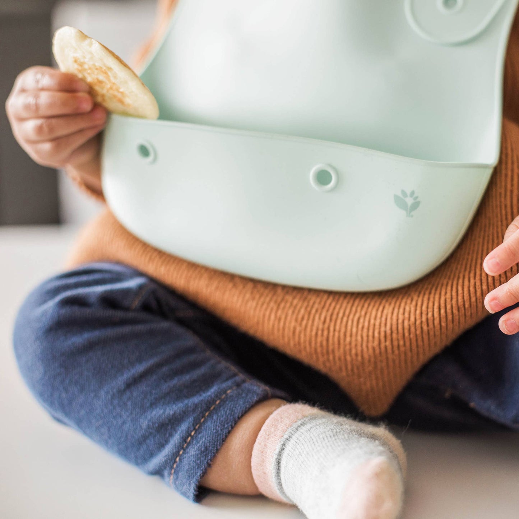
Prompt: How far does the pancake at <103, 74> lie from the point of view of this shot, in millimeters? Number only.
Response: 492

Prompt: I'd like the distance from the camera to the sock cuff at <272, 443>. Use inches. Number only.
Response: 17.6

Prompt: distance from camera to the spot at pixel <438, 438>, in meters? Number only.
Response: 0.518

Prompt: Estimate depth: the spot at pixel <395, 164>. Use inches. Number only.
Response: 18.5

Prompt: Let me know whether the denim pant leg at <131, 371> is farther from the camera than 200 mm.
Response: yep

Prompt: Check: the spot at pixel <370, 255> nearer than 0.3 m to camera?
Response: nope

